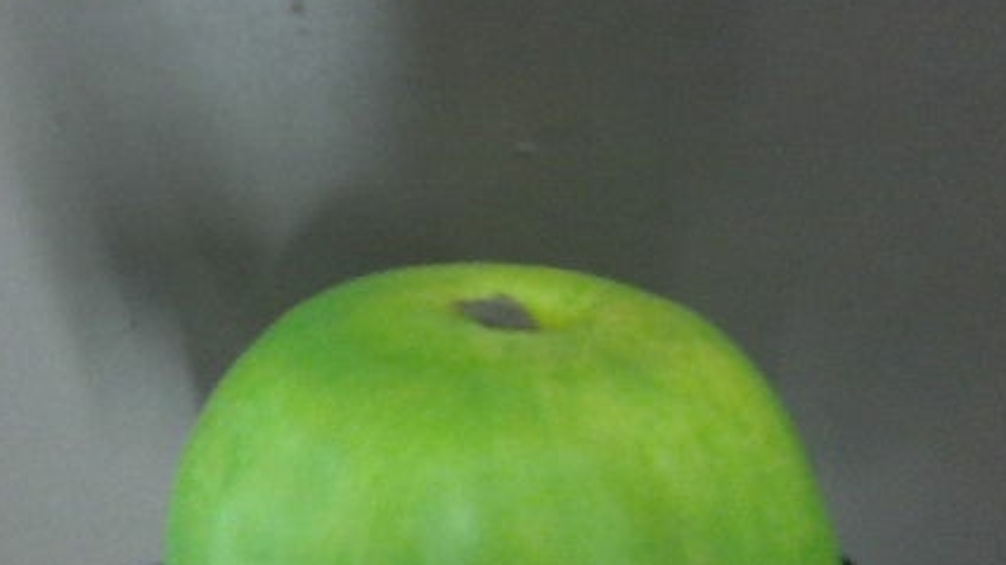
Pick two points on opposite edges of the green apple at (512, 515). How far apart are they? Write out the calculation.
True span ≈ 8.0 cm
Edge pixels: (169, 515), (827, 515)
Span in pixels = 827 − 169 = 658 px
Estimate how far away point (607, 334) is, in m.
0.135
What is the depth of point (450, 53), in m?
0.152
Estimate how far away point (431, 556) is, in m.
0.112
